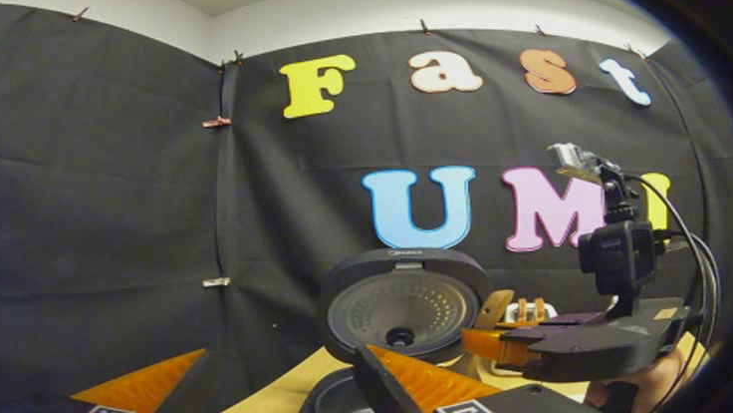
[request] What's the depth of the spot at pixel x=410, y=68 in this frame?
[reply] Roughly 40.3 in.
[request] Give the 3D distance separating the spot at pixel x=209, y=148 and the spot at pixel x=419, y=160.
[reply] Roughly 29.9 in.
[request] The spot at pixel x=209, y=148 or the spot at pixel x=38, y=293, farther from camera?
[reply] The spot at pixel x=209, y=148.
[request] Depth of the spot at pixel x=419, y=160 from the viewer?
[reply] Roughly 38.8 in.
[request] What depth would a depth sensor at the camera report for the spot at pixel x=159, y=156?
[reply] Roughly 33.8 in.
